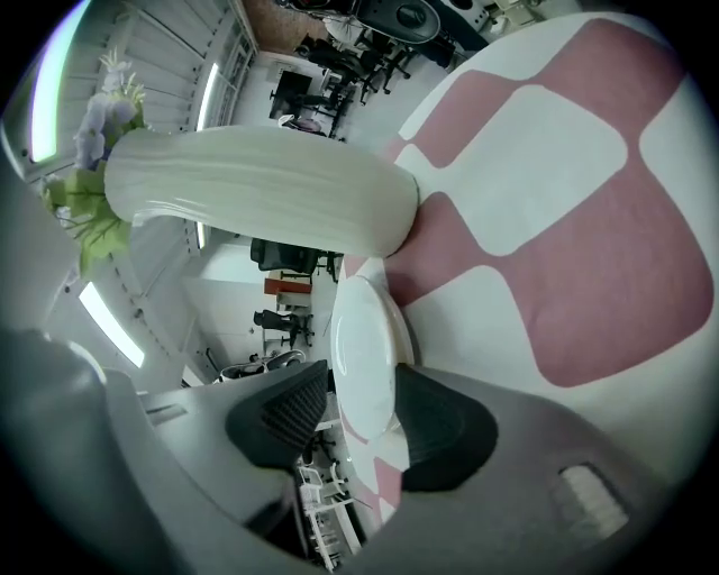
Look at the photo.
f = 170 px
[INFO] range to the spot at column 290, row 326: 301.4 centimeters
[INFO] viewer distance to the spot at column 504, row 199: 6.3 centimeters
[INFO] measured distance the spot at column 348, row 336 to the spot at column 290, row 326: 321.1 centimeters
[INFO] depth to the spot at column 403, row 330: 10.8 centimeters
